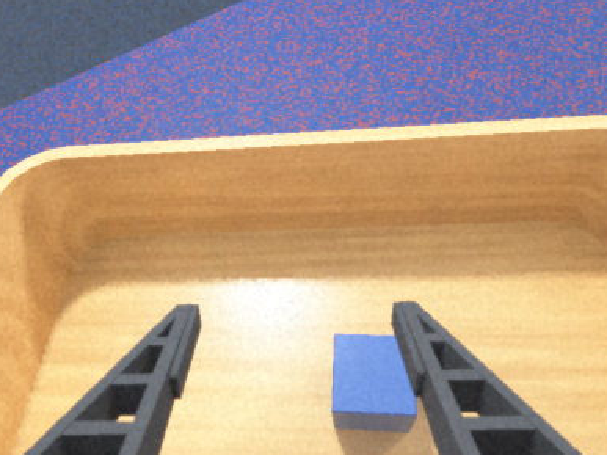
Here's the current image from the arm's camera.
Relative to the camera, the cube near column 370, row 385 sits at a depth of 14.5 centimetres.
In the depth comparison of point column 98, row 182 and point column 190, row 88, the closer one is point column 98, row 182.
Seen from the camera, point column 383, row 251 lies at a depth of 20.5 centimetres.
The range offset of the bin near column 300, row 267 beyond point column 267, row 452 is 4.4 centimetres.
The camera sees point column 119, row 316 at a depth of 19.8 centimetres.
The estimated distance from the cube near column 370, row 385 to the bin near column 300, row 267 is 7.1 centimetres.
